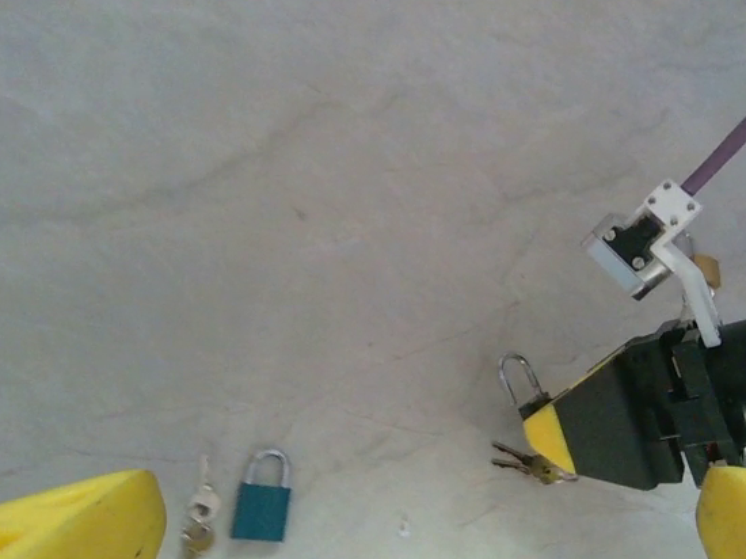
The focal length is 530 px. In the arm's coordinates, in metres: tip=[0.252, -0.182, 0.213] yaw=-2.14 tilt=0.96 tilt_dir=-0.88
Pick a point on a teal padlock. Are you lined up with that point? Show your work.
Teal padlock: at (262, 505)
Spot straight below the gripper: (270, 531)
Gap right in the picture: about -0.005 m
Gap up in the picture: about 0.011 m
Picture right, in the arm's axes = (cos(yaw), sin(yaw)) = (cos(-2.14), sin(-2.14)) = (-0.539, -0.842)
Picture up, in the arm's axes = (-sin(yaw), cos(yaw)) = (0.842, -0.539)
Move = gap right * picture right + gap up * picture up = -0.005 * (-0.539, -0.842) + 0.011 * (0.842, -0.539) = (0.012, -0.002) m
Goal = tip + move = (0.252, -0.182) + (0.012, -0.002) = (0.264, -0.184) m
Length of the move = sqrt(0.012^2 + (-0.002)^2) = 0.012 m
Lined up (within 0.02 m)? 0.012 < 0.02, so yes
